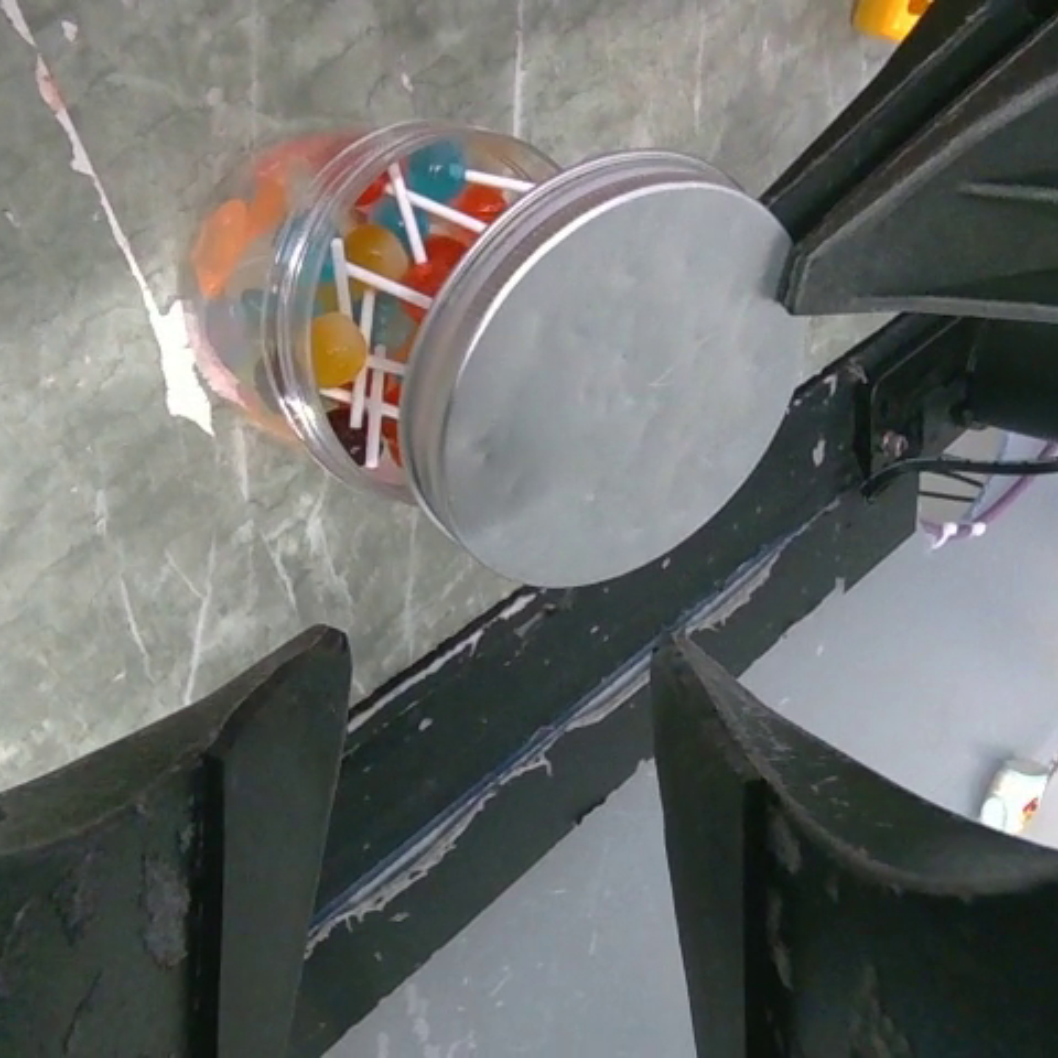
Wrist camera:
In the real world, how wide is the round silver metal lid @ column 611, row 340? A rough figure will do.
76 mm
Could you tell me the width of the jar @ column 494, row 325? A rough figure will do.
130 mm
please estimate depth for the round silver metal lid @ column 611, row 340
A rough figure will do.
161 mm
